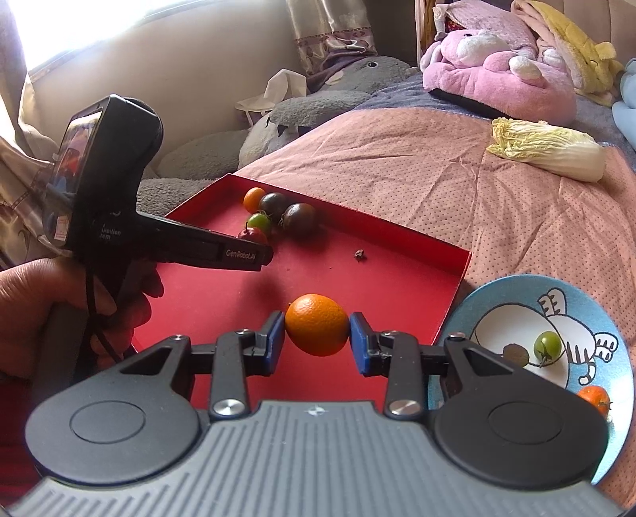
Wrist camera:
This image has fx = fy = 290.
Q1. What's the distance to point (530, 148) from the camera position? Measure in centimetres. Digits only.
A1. 35

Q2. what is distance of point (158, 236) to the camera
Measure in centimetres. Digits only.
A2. 14

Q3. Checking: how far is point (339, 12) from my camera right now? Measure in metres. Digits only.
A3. 1.13

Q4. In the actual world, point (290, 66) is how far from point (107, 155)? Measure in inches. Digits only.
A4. 61

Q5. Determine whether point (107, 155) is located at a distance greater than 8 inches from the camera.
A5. no

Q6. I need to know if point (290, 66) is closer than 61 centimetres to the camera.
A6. no

